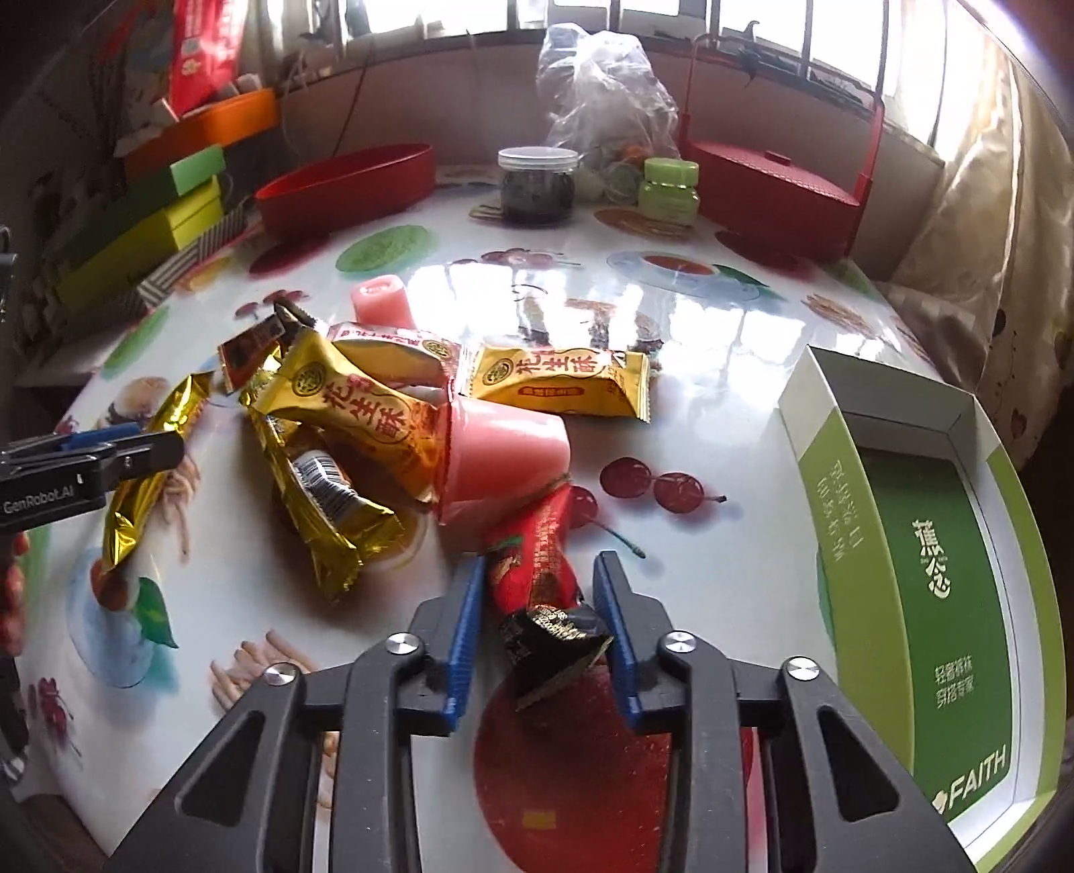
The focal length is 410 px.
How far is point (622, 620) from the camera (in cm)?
8.7
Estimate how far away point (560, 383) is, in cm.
15.7
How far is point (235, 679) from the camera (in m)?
0.10
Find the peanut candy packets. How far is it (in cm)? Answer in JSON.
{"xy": [556, 383], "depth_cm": 15.7}
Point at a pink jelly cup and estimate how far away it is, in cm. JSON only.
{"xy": [509, 457], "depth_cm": 12.4}
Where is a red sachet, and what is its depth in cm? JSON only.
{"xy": [537, 557], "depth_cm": 10.7}
